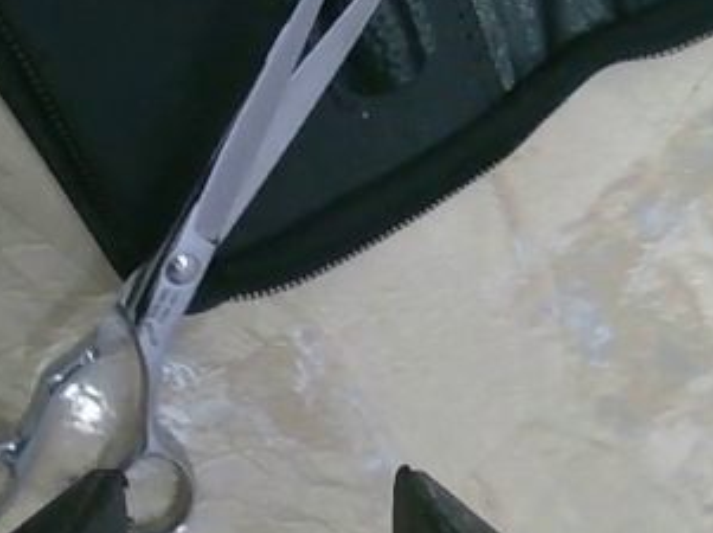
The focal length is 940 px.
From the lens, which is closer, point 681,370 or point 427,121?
point 427,121

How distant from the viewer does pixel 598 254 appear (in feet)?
0.816

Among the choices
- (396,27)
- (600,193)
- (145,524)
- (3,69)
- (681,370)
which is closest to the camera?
(3,69)

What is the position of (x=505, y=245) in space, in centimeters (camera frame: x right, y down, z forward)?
(3.6, -0.5, 23.6)

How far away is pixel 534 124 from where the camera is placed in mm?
216

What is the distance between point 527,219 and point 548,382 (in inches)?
1.89

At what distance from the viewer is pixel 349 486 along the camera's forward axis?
9.44 inches

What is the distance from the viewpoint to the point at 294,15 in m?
0.171

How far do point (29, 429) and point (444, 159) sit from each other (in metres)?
0.109

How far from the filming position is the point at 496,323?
243 mm

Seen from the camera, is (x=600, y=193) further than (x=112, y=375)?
Yes

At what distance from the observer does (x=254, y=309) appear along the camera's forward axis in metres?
0.214

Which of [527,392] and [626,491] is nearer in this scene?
[527,392]

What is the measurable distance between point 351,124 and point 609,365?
110 mm

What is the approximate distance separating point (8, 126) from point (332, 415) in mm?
103

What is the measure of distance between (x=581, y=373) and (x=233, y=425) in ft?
0.325

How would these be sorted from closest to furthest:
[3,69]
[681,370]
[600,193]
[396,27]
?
[3,69] < [396,27] < [600,193] < [681,370]

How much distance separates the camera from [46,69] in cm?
17.1

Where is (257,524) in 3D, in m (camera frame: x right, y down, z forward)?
(-0.025, 0.066, 0.232)

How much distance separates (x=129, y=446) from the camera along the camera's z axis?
0.210 metres

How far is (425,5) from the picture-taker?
200 mm

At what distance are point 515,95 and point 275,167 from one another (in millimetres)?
57

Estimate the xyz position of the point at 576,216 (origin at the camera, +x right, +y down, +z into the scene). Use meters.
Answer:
(0.054, -0.012, 0.242)
